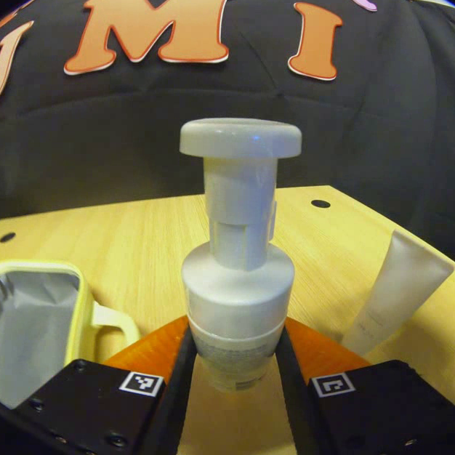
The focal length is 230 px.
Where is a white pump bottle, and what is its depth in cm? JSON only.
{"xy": [239, 271], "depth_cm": 8.9}
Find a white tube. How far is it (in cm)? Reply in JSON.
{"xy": [416, 271], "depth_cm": 12.2}
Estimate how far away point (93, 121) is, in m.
0.439
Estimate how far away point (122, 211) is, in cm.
57.6
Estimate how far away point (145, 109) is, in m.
0.463
